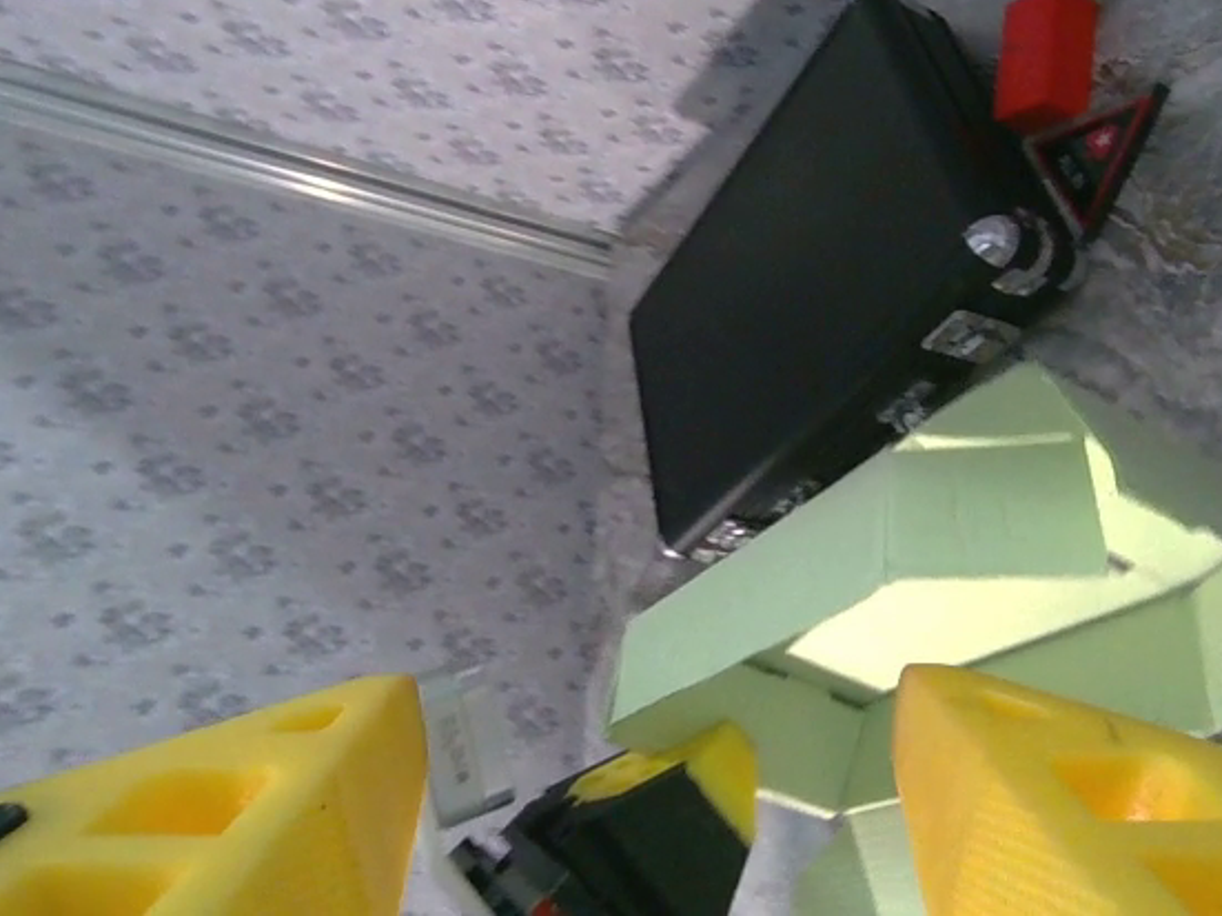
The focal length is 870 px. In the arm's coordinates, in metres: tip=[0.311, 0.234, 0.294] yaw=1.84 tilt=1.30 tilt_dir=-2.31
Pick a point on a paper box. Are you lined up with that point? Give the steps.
Paper box: pixel (1034, 544)
Where the gripper would land if it went straight down: right of the picture
Error right in the picture ≈ -0.030 m
Error up in the picture ≈ 0.042 m
Picture right, in the arm's axes = (cos(yaw), sin(yaw)) = (cos(1.84), sin(1.84)) = (-0.266, 0.964)
Picture up, in the arm's axes = (-sin(yaw), cos(yaw)) = (-0.964, -0.266)
Move = error right × picture right + error up × picture up = -0.030 × (-0.266, 0.964) + 0.042 × (-0.964, -0.266) = (-0.033, -0.040) m
Target = tip + move = (0.311, 0.234) + (-0.033, -0.040) = (0.278, 0.194) m
Length of the move = √((-0.033)² + (-0.040)²) = 0.052 m
Lined up (within 0.02 m)? 0.052 ≥ 0.02, so no
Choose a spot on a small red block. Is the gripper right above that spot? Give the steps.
Small red block: pixel (1050, 27)
Where the gripper would land if it went straight down: right of the picture
Error right in the picture ≈ -0.061 m
Error up in the picture ≈ 0.313 m
Picture right, in the arm's axes = (cos(yaw), sin(yaw)) = (cos(1.84), sin(1.84)) = (-0.266, 0.964)
Picture up, in the arm's axes = (-sin(yaw), cos(yaw)) = (-0.964, -0.266)
Move = error right × picture right + error up × picture up = -0.061 × (-0.266, 0.964) + 0.313 × (-0.964, -0.266) = (-0.286, -0.142) m
Target = tip + move = (0.311, 0.234) + (-0.286, -0.142) = (0.025, 0.092) m
Length of the move = √((-0.286)² + (-0.142)²) = 0.319 m
Lined up (within 0.02 m)? 0.319 ≥ 0.02, so no
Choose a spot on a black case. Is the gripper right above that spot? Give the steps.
Black case: pixel (881, 245)
Where the gripper would land if it went straight down: right of the picture
Error right in the picture ≈ -0.150 m
Error up in the picture ≈ 0.241 m
Picture right, in the arm's axes = (cos(yaw), sin(yaw)) = (cos(1.84), sin(1.84)) = (-0.266, 0.964)
Picture up, in the arm's axes = (-sin(yaw), cos(yaw)) = (-0.964, -0.266)
Move = error right × picture right + error up × picture up = -0.150 × (-0.266, 0.964) + 0.241 × (-0.964, -0.266) = (-0.192, -0.209) m
Target = tip + move = (0.311, 0.234) + (-0.192, -0.209) = (0.119, 0.025) m
Length of the move = √((-0.192)² + (-0.209)²) = 0.284 m
Lined up (within 0.02 m)? 0.284 ≥ 0.02, so no
